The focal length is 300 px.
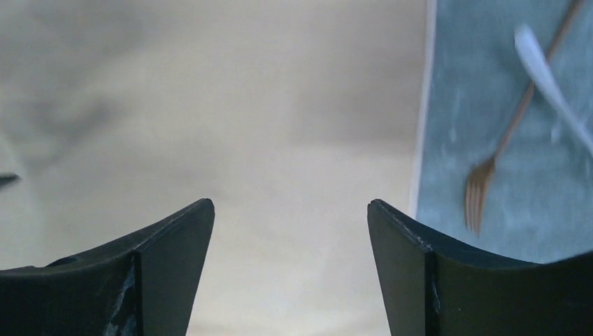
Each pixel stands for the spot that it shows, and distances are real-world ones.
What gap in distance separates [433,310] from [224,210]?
228mm

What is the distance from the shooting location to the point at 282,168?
26.8 centimetres

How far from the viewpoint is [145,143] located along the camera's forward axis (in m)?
0.28

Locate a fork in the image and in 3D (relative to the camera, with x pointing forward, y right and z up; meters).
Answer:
(477,189), at (0.251, 0.146, -0.019)

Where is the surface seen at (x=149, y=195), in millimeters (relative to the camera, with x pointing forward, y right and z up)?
(285, -144, -27)

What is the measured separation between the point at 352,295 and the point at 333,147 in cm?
13.5

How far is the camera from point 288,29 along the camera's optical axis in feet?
0.83

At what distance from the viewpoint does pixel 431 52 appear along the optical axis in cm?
24.4

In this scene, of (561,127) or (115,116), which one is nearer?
(561,127)

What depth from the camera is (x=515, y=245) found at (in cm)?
25.4

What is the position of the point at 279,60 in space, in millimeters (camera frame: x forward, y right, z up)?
(258, -19, 90)

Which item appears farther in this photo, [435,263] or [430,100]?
[430,100]

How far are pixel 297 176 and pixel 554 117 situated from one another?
212 millimetres

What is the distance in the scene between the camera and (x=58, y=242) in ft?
0.99

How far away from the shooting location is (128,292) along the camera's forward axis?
0.08 meters

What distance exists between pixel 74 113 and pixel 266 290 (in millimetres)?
247

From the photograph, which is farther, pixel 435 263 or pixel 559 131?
pixel 559 131

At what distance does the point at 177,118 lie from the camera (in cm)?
27.4
